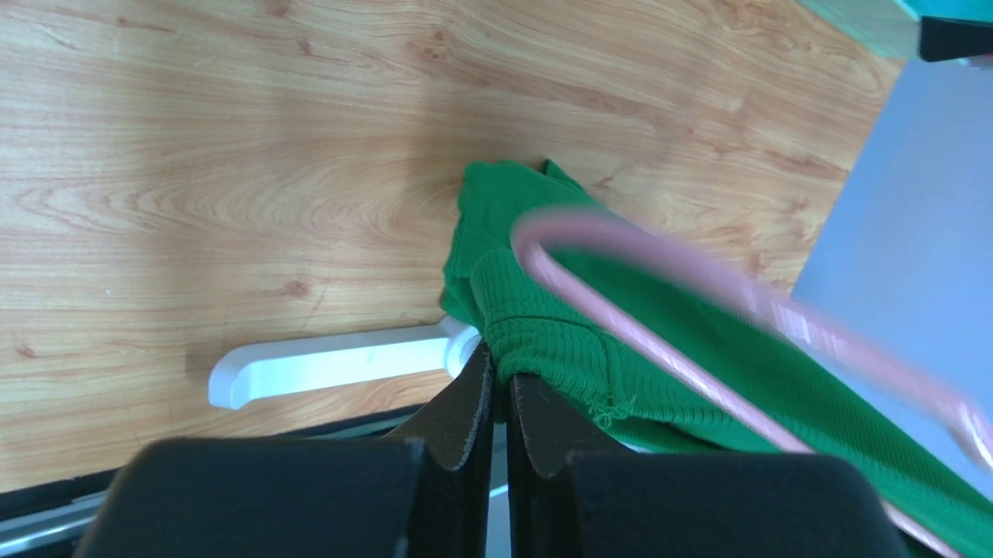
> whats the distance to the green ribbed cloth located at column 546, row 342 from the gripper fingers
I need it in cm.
about 2.7 centimeters
